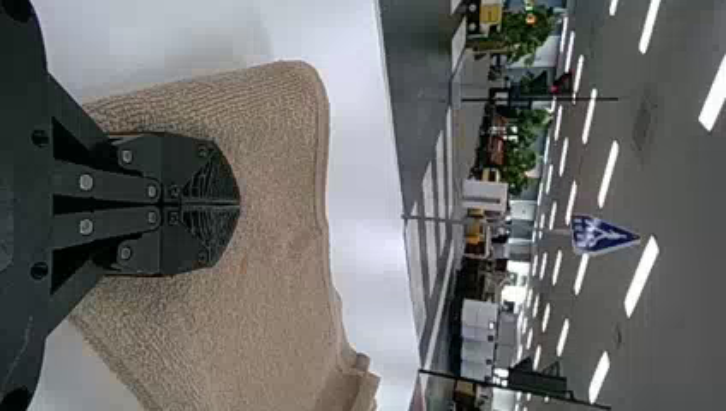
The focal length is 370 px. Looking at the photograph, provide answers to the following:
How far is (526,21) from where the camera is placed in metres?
7.98

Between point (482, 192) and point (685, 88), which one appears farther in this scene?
point (482, 192)

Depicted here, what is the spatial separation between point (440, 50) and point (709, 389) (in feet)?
15.61

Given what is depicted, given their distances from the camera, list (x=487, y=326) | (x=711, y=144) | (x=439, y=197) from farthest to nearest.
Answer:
(x=487, y=326) > (x=439, y=197) > (x=711, y=144)

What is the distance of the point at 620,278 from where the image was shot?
17.692 ft

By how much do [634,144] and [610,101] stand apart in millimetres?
1671

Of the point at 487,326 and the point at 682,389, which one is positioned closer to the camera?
the point at 682,389

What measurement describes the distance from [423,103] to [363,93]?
4.32 meters

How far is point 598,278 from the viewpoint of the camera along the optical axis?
6.50 m

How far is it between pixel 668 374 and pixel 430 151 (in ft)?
11.75

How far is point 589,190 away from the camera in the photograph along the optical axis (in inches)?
298.61

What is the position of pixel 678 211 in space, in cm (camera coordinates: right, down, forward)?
(330.2, 7.9, 383.8)

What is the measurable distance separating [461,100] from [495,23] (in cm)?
242.9

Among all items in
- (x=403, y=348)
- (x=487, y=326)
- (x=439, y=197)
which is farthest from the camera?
(x=487, y=326)

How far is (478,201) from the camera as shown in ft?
25.34

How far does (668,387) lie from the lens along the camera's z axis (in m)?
3.77

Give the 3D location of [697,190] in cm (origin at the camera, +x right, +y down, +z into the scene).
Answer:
(321.2, -12.5, 352.4)

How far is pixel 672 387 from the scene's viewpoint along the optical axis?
3715 millimetres

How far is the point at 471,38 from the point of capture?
803.5 cm

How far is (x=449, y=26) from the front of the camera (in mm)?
5936

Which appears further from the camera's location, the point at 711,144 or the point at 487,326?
the point at 487,326

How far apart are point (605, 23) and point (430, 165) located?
5520 mm

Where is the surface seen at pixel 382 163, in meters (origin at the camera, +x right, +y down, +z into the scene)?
(0.026, -0.055, 0.501)
